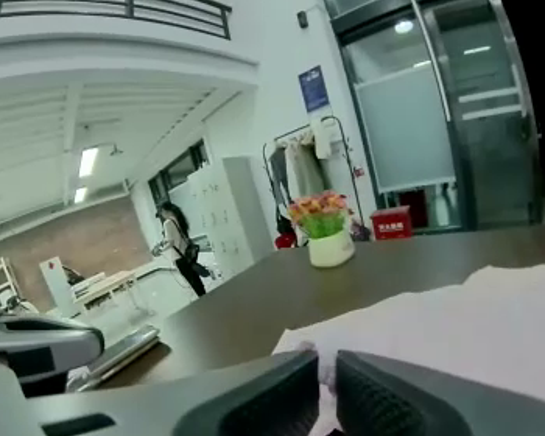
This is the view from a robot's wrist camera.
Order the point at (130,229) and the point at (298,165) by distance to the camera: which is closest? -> the point at (298,165)
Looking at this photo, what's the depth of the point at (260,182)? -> 3.27 metres
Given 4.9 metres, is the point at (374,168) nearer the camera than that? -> yes
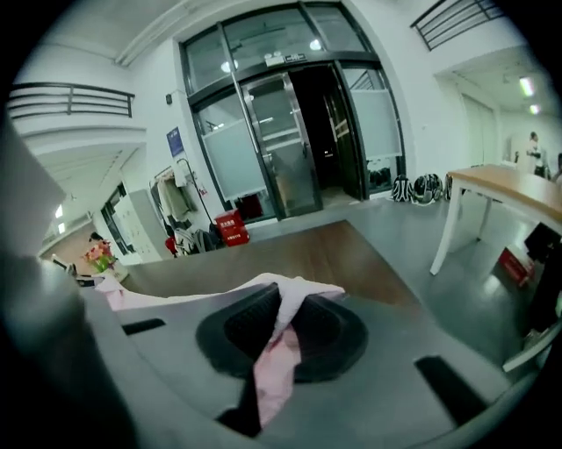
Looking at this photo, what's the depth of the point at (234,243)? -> 1.96 metres
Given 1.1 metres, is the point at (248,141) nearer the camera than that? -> no
